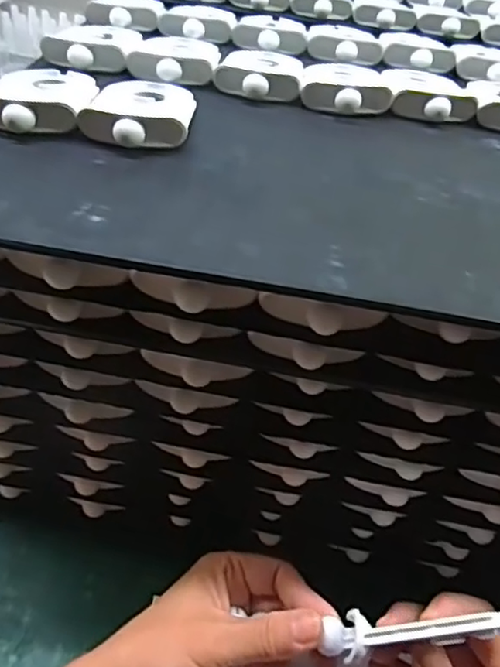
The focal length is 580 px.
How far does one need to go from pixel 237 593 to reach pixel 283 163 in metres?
0.235

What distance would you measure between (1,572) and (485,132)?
421 millimetres

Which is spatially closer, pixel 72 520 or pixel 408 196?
pixel 408 196

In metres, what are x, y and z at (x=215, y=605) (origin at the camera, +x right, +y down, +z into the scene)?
(-0.018, 0.139, 0.319)

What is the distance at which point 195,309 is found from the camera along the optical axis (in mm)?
256

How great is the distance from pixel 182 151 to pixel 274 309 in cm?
11.4

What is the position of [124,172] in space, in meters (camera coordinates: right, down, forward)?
(-0.064, -0.083, 0.292)

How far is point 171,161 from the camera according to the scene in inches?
12.04

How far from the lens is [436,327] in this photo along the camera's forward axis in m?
0.261

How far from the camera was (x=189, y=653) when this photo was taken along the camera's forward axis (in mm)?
300

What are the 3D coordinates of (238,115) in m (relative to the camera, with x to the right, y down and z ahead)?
(-0.008, -0.136, 0.352)

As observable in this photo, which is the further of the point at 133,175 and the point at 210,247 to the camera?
the point at 133,175

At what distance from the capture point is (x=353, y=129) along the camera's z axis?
0.353 meters

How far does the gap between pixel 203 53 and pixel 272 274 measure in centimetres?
24.5

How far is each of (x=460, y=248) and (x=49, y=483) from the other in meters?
0.327

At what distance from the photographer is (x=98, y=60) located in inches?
14.49

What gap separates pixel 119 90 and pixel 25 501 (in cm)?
28.8

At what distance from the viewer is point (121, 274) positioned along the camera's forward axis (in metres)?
0.266

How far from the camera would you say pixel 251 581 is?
33.7 centimetres

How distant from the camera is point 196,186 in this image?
0.950ft

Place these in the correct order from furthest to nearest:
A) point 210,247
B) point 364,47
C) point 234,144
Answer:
point 364,47 → point 234,144 → point 210,247

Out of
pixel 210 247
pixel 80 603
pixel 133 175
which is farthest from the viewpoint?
pixel 80 603
